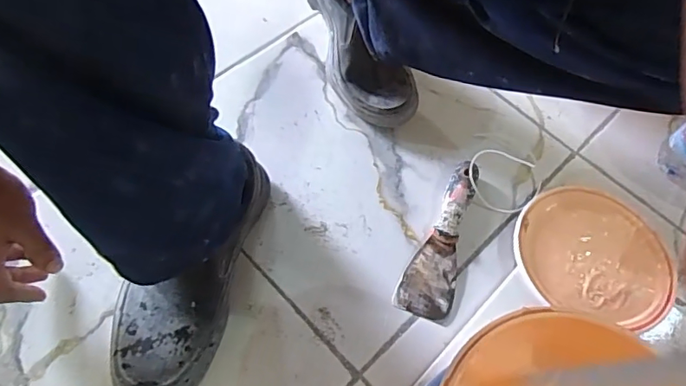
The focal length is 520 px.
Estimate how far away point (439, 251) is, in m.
0.575
